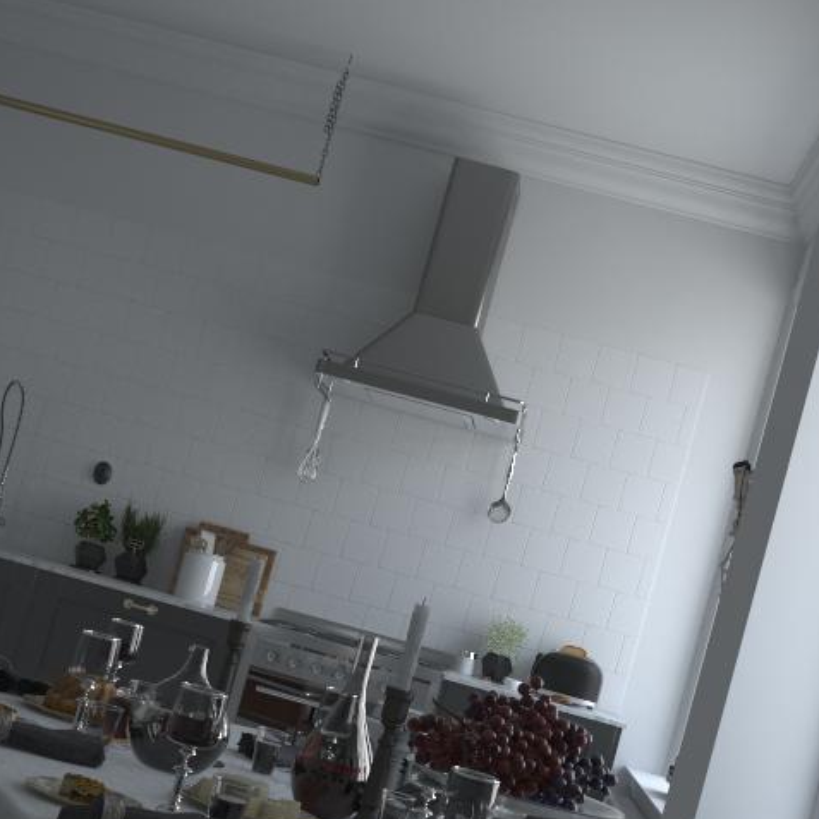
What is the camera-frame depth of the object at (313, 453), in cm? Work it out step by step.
Opposite edges: (326, 397), (308, 481)
Real size parallel to the image plane ≈ 36.2 cm
Apparent size = √((326 − 308)² + (481 − 397)²) = 86 px
Focal length ≈ 1520 px
Distance from the camera = focal length × real size / apparent size = 1520 × 36.2 / 86 = 639.8 cm
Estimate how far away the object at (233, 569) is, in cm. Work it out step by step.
Opposite edges: (178, 554), (271, 580)
Real size parallel to the image plane ≈ 41.2 cm
Apparent size = √((271 − 178)² + (580 − 554)²) = 97 px
Distance from the camera = focal length × real size / apparent size = 1520 × 41.2 / 97 = 645.6 cm
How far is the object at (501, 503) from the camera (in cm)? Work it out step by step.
Opposite edges: (515, 455), (488, 519)
Real size parallel to the image plane ≈ 29.0 cm
Apparent size = √((515 − 488)² + (519 − 455)²) = 69 px
Distance from the camera = focal length × real size / apparent size = 1520 × 29.0 / 69 = 638.8 cm
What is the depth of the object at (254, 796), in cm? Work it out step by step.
Opposite edges: (212, 790), (270, 790)
Real size parallel to the image plane ≈ 10.2 cm
Apparent size = 270 − 212 = 58 px
Distance from the camera = focal length × real size / apparent size = 1520 × 10.2 / 58 = 267.3 cm
